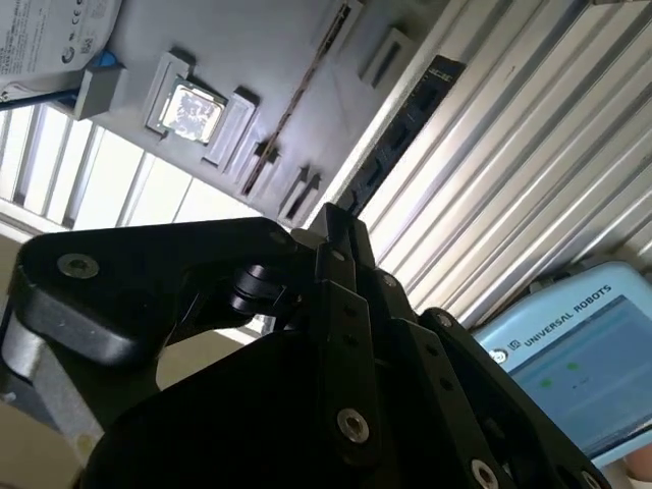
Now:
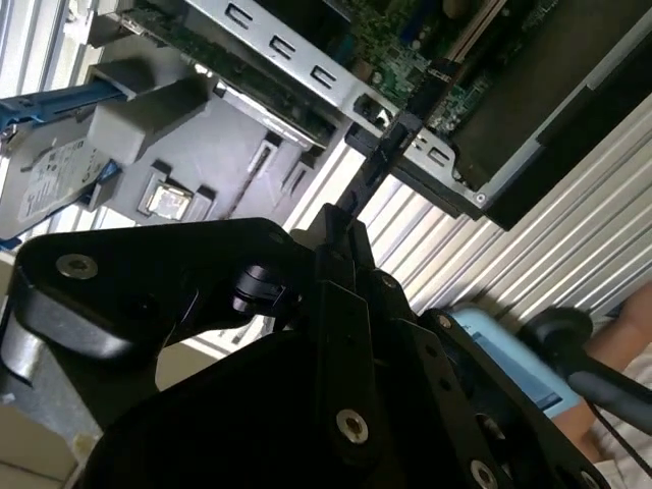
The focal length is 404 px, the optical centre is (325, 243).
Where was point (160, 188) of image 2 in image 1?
[180, 88]
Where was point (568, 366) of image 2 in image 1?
out of view
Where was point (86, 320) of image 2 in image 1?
on the gripper
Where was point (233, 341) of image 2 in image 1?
hidden
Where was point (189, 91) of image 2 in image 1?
out of view
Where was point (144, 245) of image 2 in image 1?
on the gripper
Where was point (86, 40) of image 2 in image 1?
out of view
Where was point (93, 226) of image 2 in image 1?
[84, 161]
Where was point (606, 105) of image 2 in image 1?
out of view
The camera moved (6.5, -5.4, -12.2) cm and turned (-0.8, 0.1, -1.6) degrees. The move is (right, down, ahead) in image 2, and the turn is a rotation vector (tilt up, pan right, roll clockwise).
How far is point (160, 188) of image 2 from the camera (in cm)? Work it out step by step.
Same point in image 1: (180, 88)
Lens distortion: small
Corrected for the turn = (180, 88) rotated by (0.8, -0.1, 1.6) degrees = (183, 77)
Disparity in y = 77 - 188 = -111 px
Pixels from centre = 77 - 243 = -166 px
Depth = (focal length * move down - pixels from centre * move ahead) / disparity = (404 * (-5.4) - (-166) * (-12.2)) / (-111) = (-2181.6 - 2025.2) / (-111) = -4206.8 / (-111) = 37.9 cm
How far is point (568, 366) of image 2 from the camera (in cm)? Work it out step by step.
Same point in image 1: out of view, so can't triangulate
Estimated depth ~ 42.4 cm
